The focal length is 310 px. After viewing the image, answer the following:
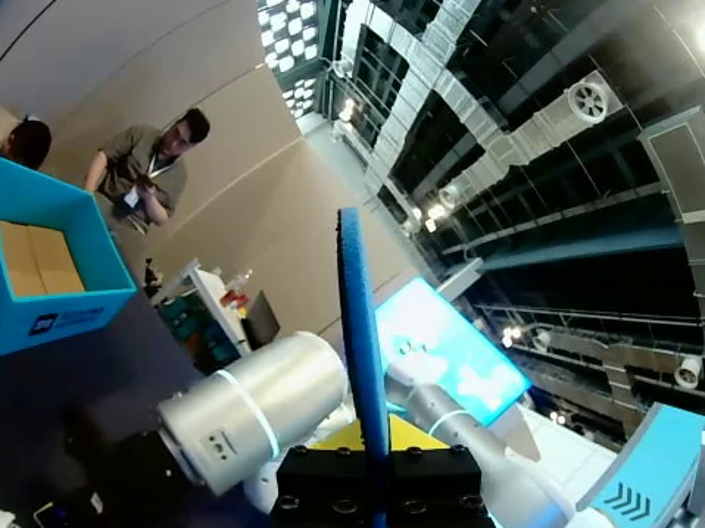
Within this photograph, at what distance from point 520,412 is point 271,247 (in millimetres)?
2374

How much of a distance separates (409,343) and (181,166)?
1.740 metres

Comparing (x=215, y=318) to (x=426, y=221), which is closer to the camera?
(x=215, y=318)

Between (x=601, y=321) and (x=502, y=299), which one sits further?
(x=502, y=299)

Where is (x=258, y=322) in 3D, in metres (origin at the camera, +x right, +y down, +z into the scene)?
(-0.546, 0.327, 1.712)

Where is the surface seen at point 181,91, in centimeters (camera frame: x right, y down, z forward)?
(-121.0, -122.2, 169.3)

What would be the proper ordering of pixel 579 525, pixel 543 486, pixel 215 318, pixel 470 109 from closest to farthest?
pixel 543 486
pixel 579 525
pixel 215 318
pixel 470 109

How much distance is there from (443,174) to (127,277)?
6.497m

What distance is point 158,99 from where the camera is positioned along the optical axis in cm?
159.1

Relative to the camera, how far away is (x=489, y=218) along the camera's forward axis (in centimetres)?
622.5

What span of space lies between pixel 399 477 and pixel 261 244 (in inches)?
96.34

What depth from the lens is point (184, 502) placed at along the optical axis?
1.315ft

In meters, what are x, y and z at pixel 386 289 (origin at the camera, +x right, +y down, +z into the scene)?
(0.252, 0.187, 2.317)

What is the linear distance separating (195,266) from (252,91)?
4.674ft

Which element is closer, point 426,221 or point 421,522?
point 421,522

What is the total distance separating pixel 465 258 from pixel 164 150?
725.1 cm

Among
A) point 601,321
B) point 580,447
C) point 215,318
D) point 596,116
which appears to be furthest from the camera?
point 601,321

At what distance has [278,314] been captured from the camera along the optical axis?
2265mm

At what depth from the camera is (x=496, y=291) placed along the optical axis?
7181 millimetres

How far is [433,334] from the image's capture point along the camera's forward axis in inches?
68.74

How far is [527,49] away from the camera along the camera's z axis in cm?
300.2

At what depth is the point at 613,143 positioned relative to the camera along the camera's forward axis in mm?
2872

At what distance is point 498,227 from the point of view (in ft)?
20.227
